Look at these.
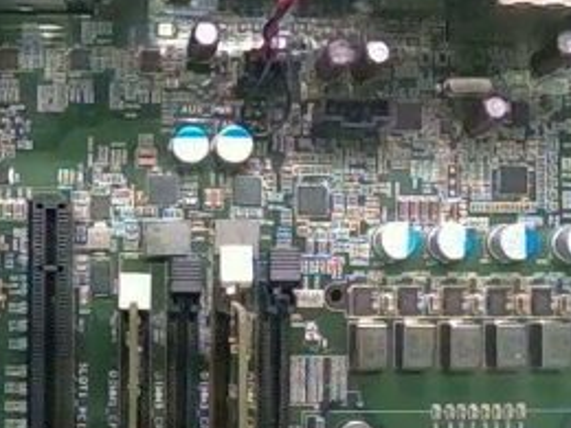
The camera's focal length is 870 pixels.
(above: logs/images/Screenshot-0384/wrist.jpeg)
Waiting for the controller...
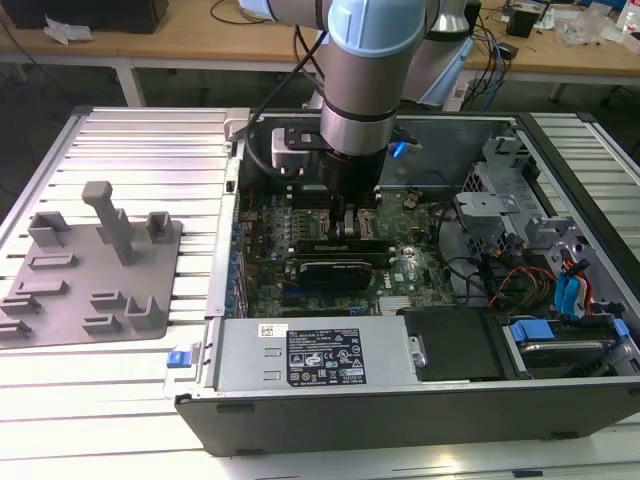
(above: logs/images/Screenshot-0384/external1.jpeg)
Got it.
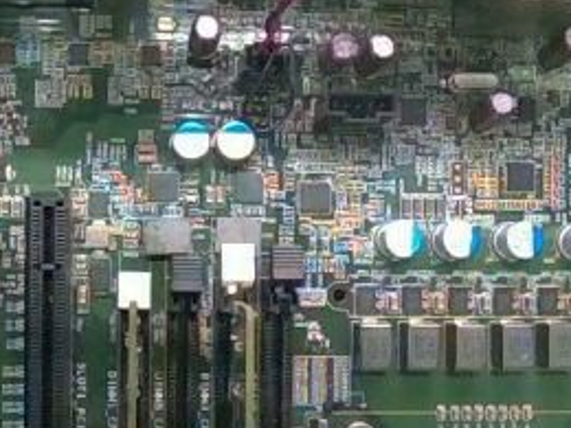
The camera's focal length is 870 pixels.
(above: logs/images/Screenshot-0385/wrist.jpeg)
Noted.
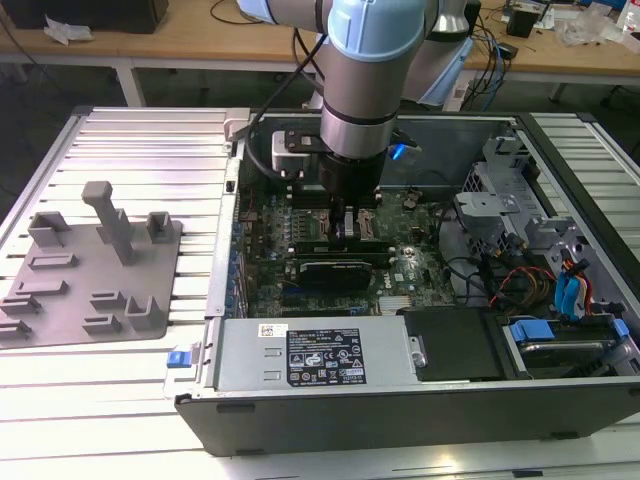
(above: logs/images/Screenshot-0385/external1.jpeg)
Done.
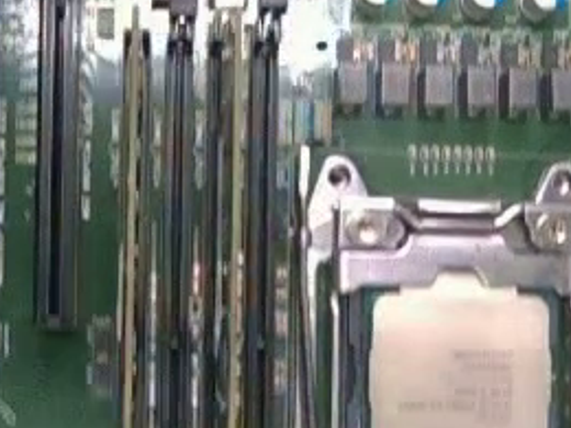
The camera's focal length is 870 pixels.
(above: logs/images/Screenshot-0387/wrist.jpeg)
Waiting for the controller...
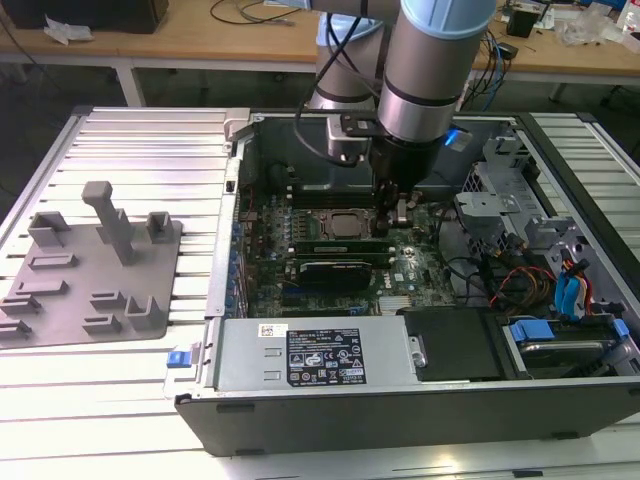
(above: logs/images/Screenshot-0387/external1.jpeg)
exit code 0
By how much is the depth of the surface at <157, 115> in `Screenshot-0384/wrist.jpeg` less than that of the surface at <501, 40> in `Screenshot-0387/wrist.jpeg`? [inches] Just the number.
1.2
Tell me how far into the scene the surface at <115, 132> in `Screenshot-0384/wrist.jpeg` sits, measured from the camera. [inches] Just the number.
7.6
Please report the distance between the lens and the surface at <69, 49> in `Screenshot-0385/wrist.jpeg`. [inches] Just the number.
7.4
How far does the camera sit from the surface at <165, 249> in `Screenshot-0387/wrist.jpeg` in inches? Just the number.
8.1
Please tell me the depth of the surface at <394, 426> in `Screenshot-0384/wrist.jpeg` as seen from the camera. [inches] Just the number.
7.8
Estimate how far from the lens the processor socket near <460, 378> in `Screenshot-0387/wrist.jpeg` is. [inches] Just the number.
8.3
